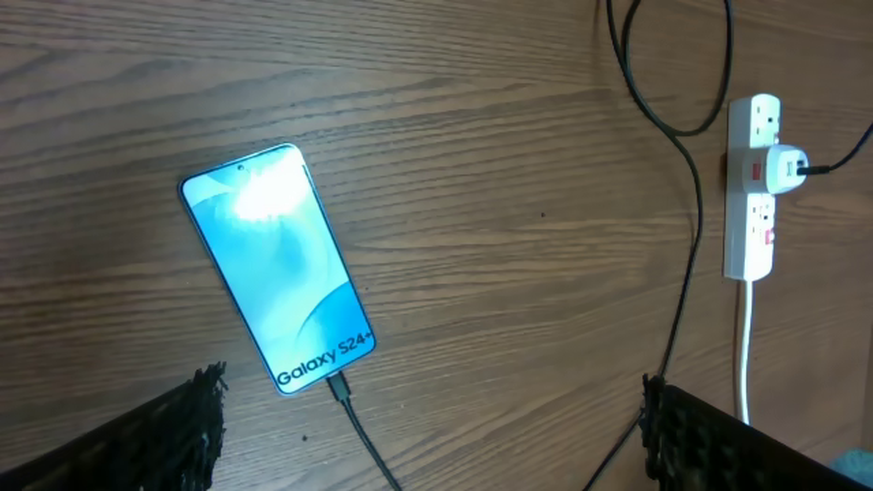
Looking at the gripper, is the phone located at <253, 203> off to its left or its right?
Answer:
left
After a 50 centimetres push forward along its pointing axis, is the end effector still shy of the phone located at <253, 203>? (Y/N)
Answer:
N
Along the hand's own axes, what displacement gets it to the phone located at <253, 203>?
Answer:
11.6 centimetres left, 2.7 centimetres down, 19.1 centimetres forward
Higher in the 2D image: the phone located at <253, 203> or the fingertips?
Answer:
the phone located at <253, 203>
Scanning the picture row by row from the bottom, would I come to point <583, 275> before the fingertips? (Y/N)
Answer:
N
